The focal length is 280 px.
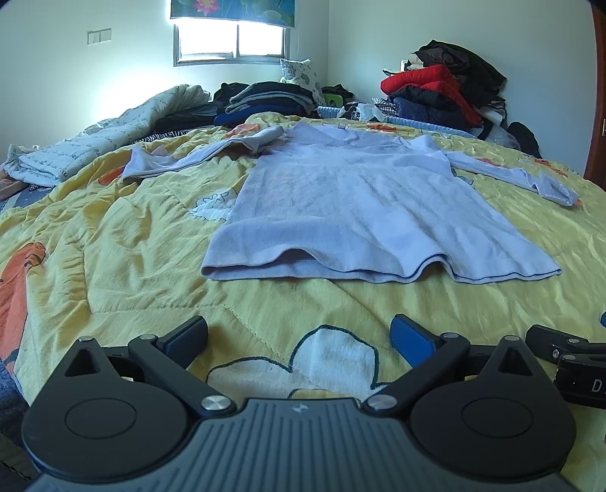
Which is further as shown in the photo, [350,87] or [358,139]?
[350,87]

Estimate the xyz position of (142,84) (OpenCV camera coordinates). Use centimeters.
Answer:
(-107.4, -115.7, 147.9)

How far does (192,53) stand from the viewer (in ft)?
5.34

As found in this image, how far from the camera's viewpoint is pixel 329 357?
0.415ft

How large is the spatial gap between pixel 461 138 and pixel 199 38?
1985mm

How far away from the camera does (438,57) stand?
4.522ft

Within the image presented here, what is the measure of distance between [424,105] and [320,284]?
1.72 m

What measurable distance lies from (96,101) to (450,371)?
2.09 m

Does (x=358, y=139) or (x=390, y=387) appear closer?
(x=390, y=387)

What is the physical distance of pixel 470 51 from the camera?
1400 millimetres

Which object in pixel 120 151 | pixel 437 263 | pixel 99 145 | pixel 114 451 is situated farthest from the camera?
pixel 99 145

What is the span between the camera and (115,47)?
3.903 feet

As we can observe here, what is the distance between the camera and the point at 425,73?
4.499 feet

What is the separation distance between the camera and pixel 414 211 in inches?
10.00

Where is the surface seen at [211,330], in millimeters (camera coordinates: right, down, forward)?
(-47, 41, 142)

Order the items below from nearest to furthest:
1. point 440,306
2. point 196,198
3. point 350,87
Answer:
point 440,306, point 196,198, point 350,87

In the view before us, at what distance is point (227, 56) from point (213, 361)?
7.926ft

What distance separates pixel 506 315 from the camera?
146mm

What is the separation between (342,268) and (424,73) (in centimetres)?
179.9

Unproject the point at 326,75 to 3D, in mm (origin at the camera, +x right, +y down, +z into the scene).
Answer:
(286, -1883, 2583)

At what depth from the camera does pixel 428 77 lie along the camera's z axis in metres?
1.36

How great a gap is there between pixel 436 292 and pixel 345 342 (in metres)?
0.07

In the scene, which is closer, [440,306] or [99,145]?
[440,306]
